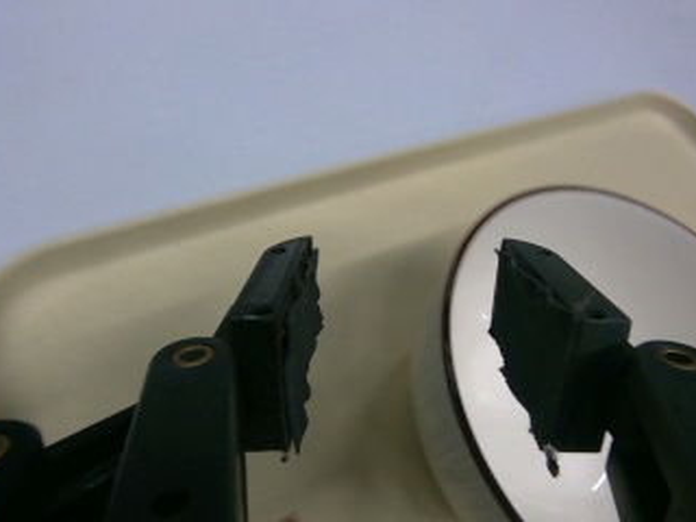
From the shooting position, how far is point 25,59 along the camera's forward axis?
0.204 m

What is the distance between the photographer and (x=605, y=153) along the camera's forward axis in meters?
0.266

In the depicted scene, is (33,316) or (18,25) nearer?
(33,316)

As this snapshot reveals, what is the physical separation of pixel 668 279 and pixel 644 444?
0.373ft

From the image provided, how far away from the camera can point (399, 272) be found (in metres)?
0.192

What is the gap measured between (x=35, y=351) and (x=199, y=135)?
0.347 ft

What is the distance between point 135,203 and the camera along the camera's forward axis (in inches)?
7.18

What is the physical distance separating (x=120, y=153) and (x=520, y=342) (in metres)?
0.172

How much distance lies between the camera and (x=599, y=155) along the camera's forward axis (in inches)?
10.37

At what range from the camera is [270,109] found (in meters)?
0.222

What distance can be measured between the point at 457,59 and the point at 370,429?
0.222m

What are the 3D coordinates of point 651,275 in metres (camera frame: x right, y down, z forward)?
(0.104, 0.005, 0.157)

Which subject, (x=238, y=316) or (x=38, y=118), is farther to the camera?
(x=38, y=118)

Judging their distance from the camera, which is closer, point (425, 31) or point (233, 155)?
point (233, 155)

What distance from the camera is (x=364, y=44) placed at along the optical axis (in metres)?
0.264

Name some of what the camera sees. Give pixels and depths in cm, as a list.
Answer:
- tray (120,283): 16.2 cm
- bowl (664,294): 15.7 cm

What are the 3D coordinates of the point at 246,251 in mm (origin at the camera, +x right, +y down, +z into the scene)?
(-38, -4, 180)

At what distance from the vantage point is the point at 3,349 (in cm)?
14.1
